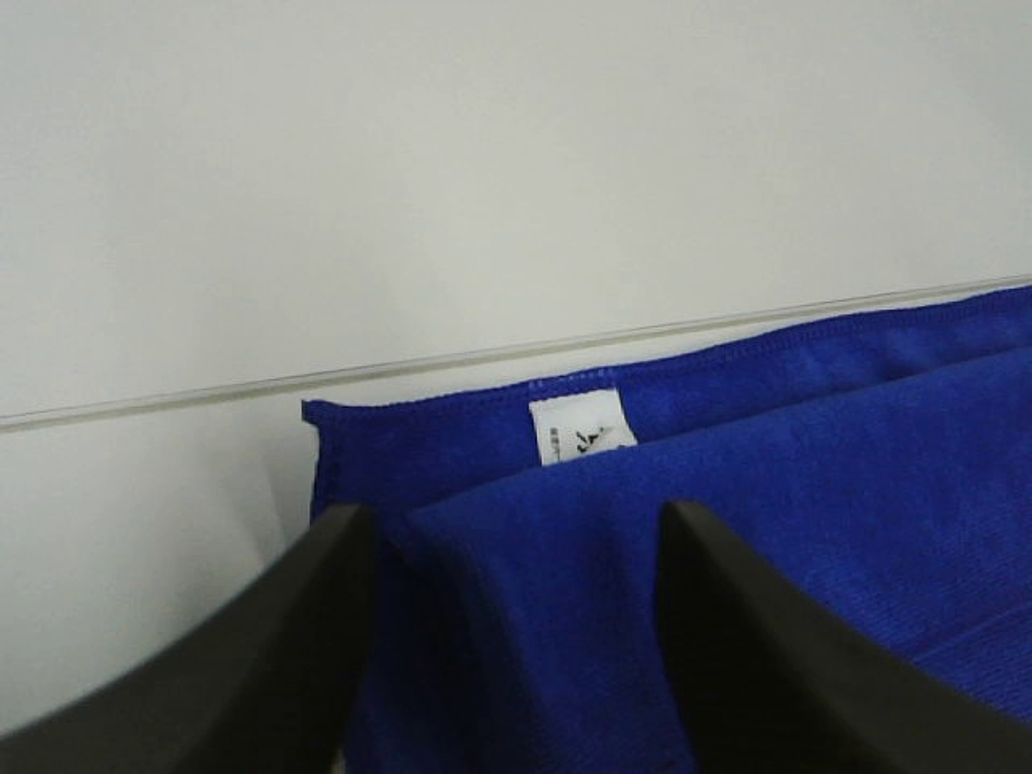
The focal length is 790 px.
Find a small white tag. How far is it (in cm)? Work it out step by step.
Location: (576, 431)
Endpoints: (537, 434), (624, 413)
Size in the image = √((624 - 537)² + (434 - 413)²) = 89 px
Physical size ≈ 2.4 cm
Depth = focal length × physical size / size in the image = 790 × 2.4 / 89 = 21.3 cm
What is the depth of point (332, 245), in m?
0.22
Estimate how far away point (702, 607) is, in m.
0.10
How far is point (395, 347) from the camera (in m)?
0.21
